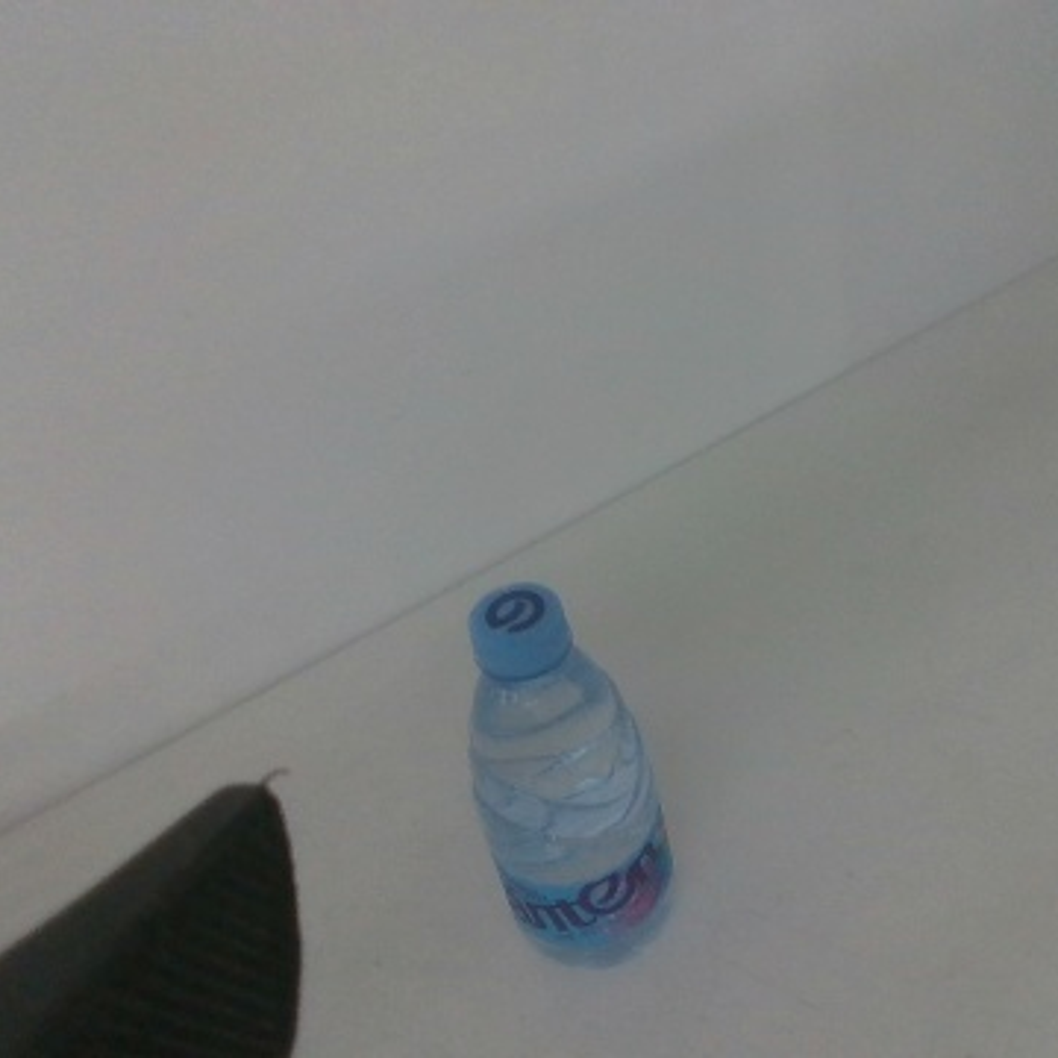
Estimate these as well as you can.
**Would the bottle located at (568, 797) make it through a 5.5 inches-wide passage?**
yep

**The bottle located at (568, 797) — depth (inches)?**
17.6 inches

